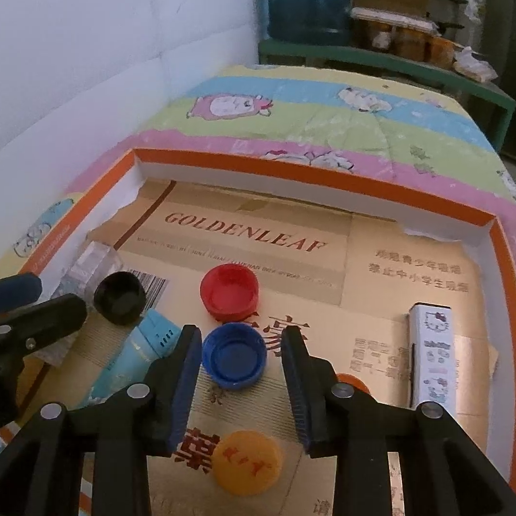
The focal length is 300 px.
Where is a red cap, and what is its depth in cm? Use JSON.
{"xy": [228, 286], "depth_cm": 15.9}
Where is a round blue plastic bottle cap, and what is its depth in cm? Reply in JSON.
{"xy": [234, 349], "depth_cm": 13.6}
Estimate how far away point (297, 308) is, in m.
0.156
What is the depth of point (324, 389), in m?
0.079
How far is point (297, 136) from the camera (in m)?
0.293
